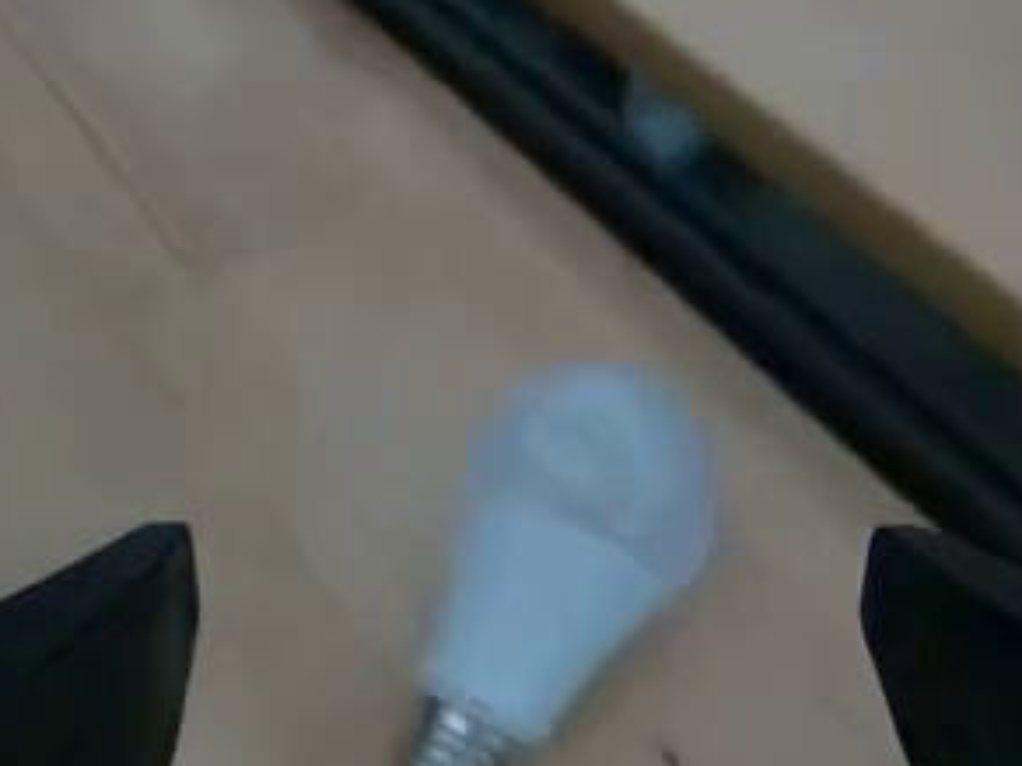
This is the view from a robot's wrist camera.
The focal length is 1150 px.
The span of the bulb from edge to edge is 1.8 inches.
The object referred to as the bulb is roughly 3.5 inches long.
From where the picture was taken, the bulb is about 9.7 inches away.
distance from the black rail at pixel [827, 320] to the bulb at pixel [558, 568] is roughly 4.3 inches
